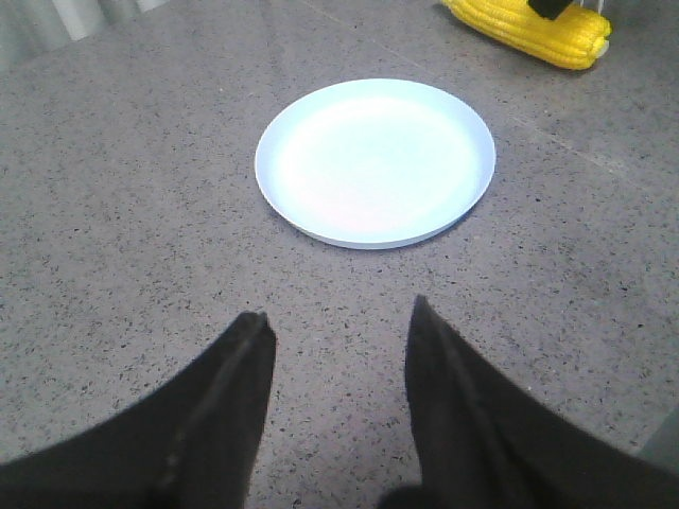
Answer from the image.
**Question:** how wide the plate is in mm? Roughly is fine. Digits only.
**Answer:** 181

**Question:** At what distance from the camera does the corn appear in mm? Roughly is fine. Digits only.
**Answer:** 452

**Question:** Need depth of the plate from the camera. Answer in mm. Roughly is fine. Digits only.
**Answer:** 416

